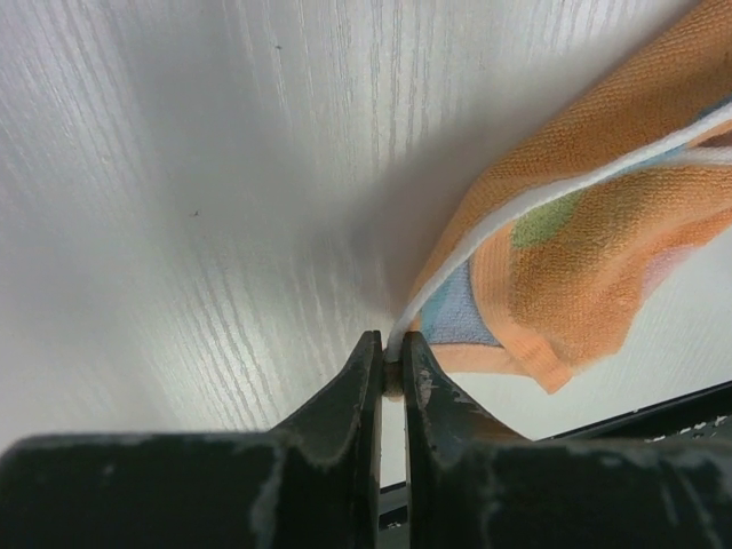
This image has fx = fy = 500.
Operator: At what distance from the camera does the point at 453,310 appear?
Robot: 17.0 cm
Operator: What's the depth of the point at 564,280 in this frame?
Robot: 16.5 cm
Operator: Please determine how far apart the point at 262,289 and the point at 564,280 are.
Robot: 10.0 cm
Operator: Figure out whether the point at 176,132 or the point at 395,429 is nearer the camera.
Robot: The point at 395,429
